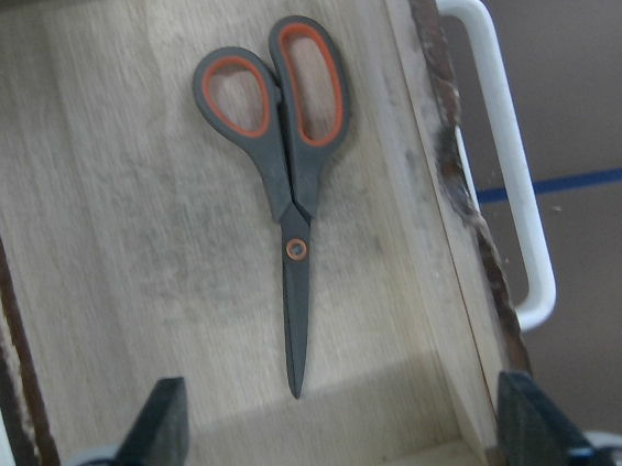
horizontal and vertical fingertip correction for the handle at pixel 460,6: right by 0.061 m, up by 0.140 m
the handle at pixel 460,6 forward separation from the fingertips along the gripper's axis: 0.090 m
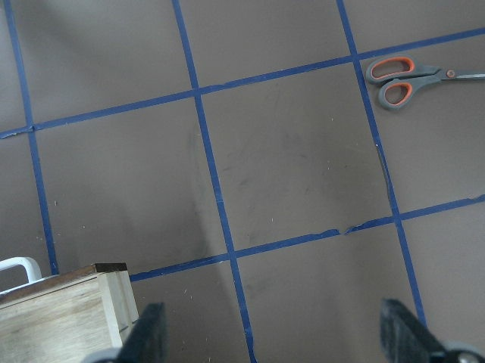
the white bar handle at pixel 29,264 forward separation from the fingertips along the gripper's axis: 0.188 m
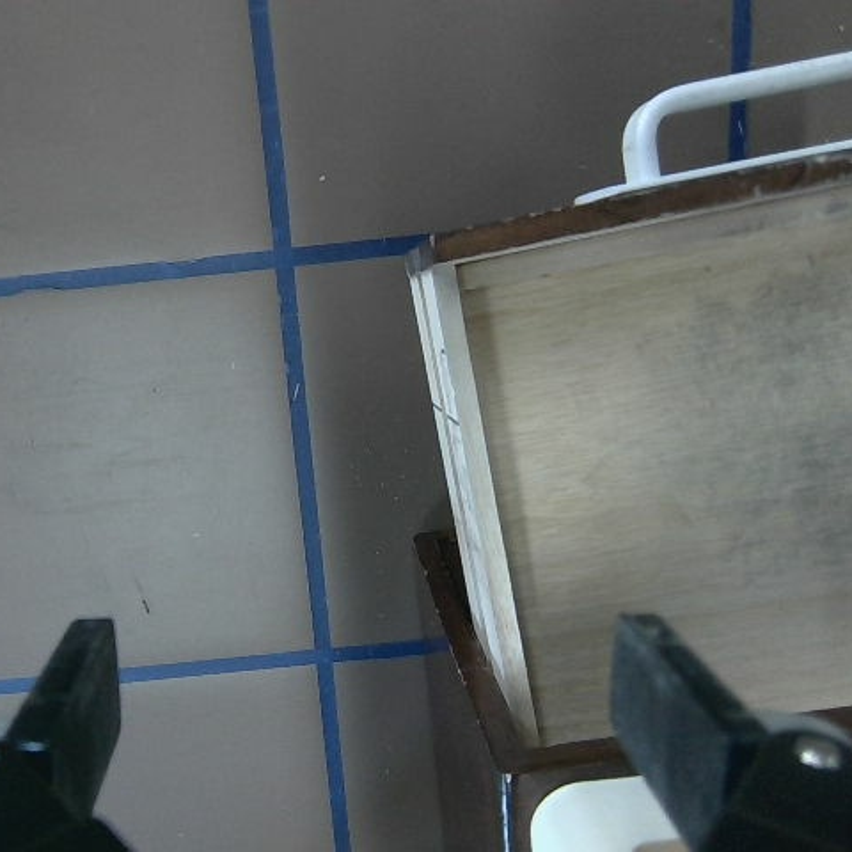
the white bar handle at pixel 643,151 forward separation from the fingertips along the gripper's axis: 0.159 m
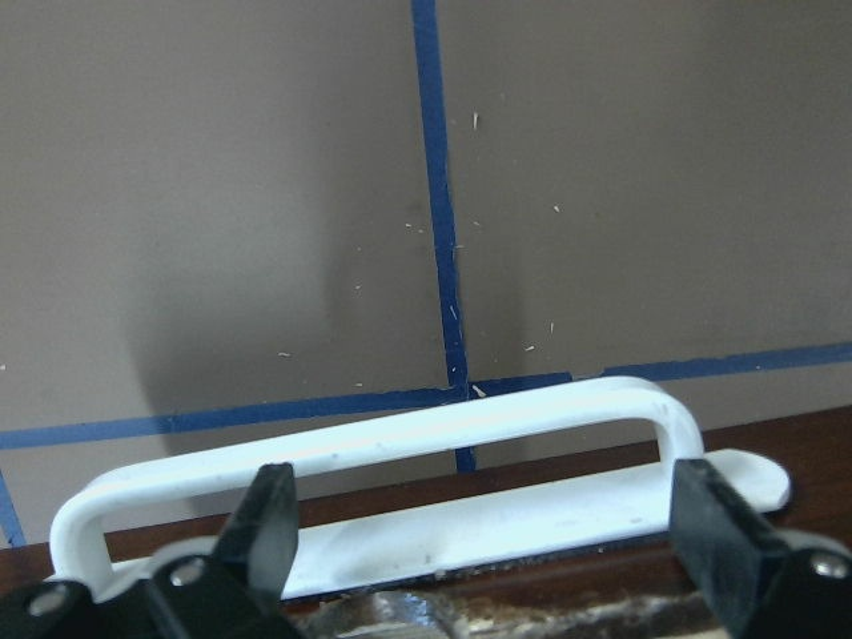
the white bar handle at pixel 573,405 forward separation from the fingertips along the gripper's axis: 0.007 m
